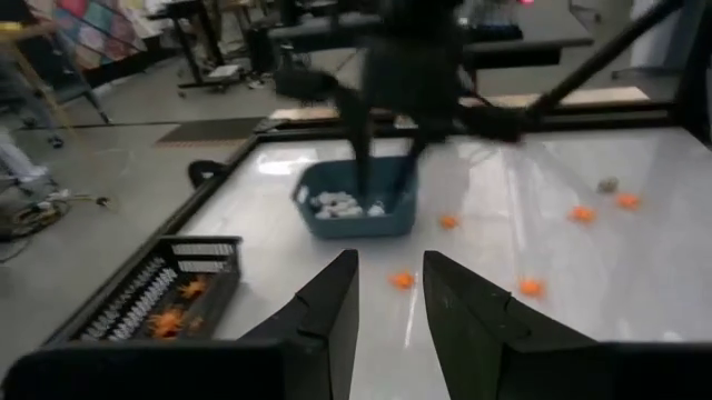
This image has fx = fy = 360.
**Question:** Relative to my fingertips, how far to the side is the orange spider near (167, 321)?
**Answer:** 207 mm left

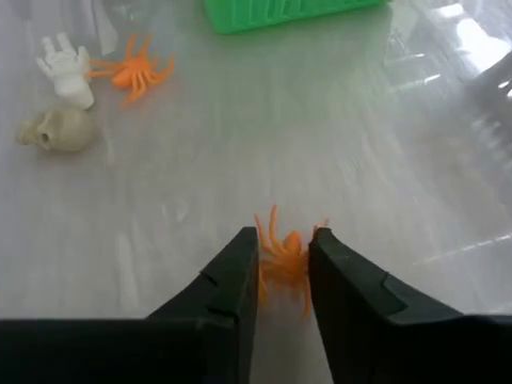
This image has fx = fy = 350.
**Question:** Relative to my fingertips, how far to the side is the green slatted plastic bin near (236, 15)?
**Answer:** 19 mm left

